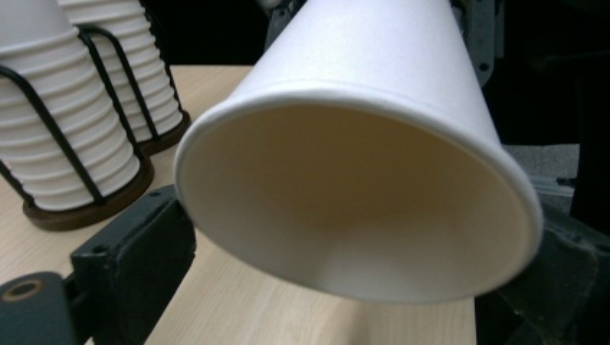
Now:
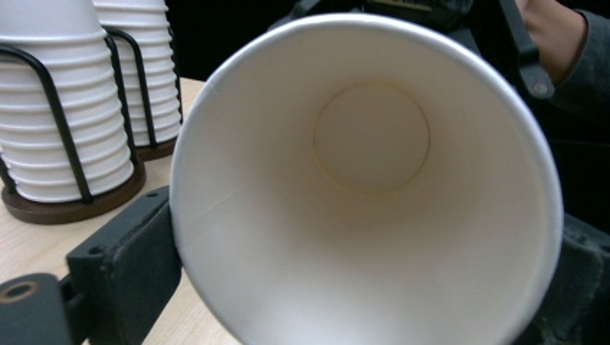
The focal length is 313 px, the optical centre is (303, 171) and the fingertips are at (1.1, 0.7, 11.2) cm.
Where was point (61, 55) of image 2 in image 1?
[36, 61]
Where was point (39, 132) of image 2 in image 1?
[37, 144]
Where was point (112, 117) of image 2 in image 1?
[106, 115]
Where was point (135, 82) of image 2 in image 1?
[123, 77]
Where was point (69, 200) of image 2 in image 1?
[83, 204]
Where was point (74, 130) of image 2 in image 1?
[69, 135]
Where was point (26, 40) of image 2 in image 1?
out of view
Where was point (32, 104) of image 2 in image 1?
[21, 116]
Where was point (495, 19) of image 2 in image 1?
out of view
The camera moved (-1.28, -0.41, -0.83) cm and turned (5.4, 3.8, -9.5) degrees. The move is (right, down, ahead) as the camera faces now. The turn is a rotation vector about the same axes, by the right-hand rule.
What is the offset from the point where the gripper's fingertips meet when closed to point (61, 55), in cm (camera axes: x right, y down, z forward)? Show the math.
Same point in image 1: (36, 61)
Lens distortion: small
With the camera's turn undone = (36, 61) rotated by (-5.4, -3.8, 9.5) degrees = (29, 43)
Disparity in x = 29 - 61 = -32 px
Pixels from centre = 29 - 303 = -274 px
Depth = (focal length * move right - pixels from centre * move ahead) / disparity = (313 * (-1.28) - (-274) * (-0.83)) / (-32) = (-400.64 - 227.42) / (-32) = -628.06 / (-32) = 19.6 cm
Right of the camera: about -15.4 cm
Down from the camera: about -7.4 cm
Offset = (right, down, depth) - fingertips = (-15.4, -7.4, 19.6) - (1.1, 0.7, 11.2) = (-16.5, -8.1, 8.4) cm
Between the fingers? no
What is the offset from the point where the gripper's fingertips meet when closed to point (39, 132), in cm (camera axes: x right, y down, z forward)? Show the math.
Same point in image 1: (37, 144)
Lens distortion: small
With the camera's turn undone = (37, 144) rotated by (-5.4, -3.8, 9.5) degrees = (9, 125)
Disparity in x = 9 - 39 = -30 px
Pixels from centre = 9 - 303 = -294 px
Depth = (focal length * move right - pixels from centre * move ahead) / disparity = (313 * (-1.28) - (-294) * (-0.83)) / (-30) = (-400.64 - 244.02) / (-30) = -644.66 / (-30) = 21.5 cm
Right of the camera: about -18.4 cm
Down from the camera: about -2.7 cm
Offset = (right, down, depth) - fingertips = (-18.4, -2.7, 21.5) - (1.1, 0.7, 11.2) = (-19.5, -3.4, 10.3) cm
Between the fingers? no
